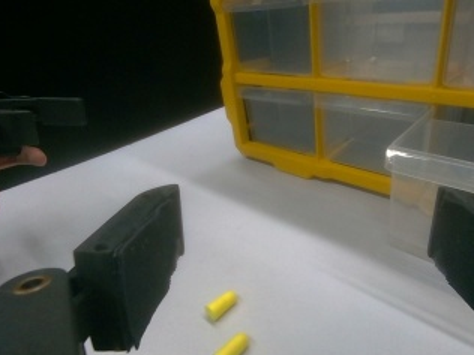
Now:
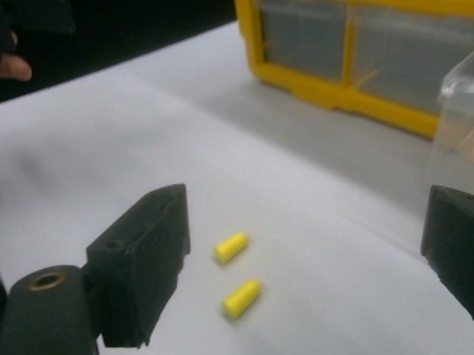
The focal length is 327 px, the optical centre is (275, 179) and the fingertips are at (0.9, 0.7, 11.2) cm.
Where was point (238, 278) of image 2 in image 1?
[227, 333]
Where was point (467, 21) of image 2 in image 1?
[407, 104]
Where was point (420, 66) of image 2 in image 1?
[379, 138]
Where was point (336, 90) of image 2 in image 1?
[312, 161]
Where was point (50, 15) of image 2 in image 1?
[69, 114]
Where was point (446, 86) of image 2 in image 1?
[389, 152]
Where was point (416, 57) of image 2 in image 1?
[375, 131]
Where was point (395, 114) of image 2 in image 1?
[364, 179]
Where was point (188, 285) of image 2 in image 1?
[182, 343]
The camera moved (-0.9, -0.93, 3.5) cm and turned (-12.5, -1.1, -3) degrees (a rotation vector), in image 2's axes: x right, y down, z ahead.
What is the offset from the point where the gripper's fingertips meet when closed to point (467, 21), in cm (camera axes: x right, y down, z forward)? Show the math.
Match in image 1: (407, 104)
Lens distortion: small
Without the rotation = (407, 104) rotated by (12.5, 1.1, 3) degrees = (431, 31)
Shift in x = 431 − 467 = -36 px
Pixels from centre = 431 − 275 = 156 px
Depth = (focal length × move right − pixels from centre × move ahead) / shift = (327 × (-0.9) − 156 × 3.5) / (-36) = (-294.3 − 546) / (-36) = -840.3 / (-36) = 23.3 cm
Right of the camera ≈ 13.8 cm
Down from the camera ≈ -11.4 cm
From the fingertips = (right, down, depth) − fingertips = (13.8, -11.4, 23.3) − (0.9, 0.7, 11.2) = (12.9, -12.1, 12.1) cm
Would closing now pinch that exact spot? no
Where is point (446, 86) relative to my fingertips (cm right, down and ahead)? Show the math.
Match in image 1: (389, 152)
Lens distortion: small
Without the rotation = (389, 152) rotated by (12.5, 1.1, 3) degrees = (404, 84)
Shift in x = 404 − 446 = -42 px
Pixels from centre = 404 − 275 = 129 px
Depth = (focal length × move right − pixels from centre × move ahead) / shift = (327 × (-0.9) − 129 × 3.5) / (-42) = (-294.3 − 451.5) / (-42) = -745.8 / (-42) = 17.8 cm
Right of the camera = (x − centre x) × depth / focal length = (446 − 275) × 17.8 / 327 = 9.3 cm
Down from the camera = (y − centre y) × depth / focal length = (86 − 179) × 17.8 / 327 = -5.1 cm
From the fingertips = (right, down, depth) − fingertips = (9.3, -5.1, 17.8) − (0.9, 0.7, 11.2) = (8.4, -5.8, 6.6) cm
Would closing now pinch that exact spot? no
